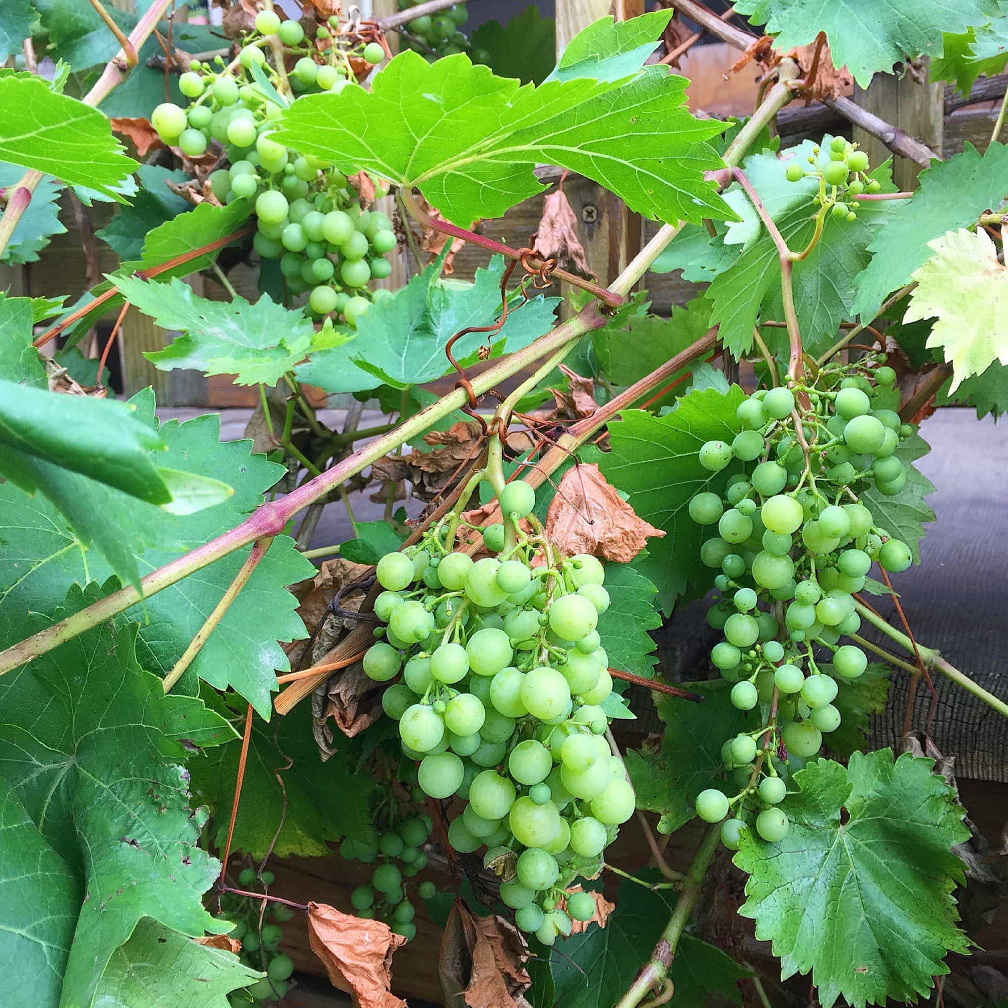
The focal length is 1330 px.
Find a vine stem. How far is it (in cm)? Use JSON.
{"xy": [218, 612], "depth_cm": 42.4}
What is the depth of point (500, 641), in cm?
38.8
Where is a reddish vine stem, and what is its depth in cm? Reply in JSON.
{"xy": [503, 248], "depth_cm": 46.8}
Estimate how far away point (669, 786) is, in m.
0.506
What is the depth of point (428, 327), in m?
0.508
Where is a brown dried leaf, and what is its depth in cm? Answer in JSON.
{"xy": [595, 518], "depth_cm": 44.9}
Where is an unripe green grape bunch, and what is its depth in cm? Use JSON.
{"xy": [793, 572], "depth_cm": 45.0}
